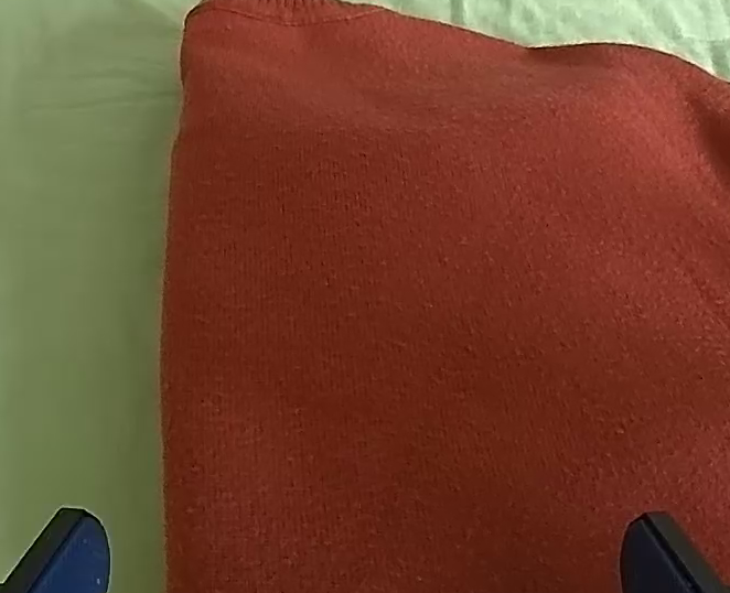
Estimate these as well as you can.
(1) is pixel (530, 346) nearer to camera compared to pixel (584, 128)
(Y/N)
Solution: Y
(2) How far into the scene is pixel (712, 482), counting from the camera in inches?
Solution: 5.9 in
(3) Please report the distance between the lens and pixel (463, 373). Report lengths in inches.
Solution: 6.5 in
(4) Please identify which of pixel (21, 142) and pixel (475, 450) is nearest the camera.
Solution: Pixel (475, 450)
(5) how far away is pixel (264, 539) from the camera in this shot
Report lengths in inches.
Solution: 5.5 in
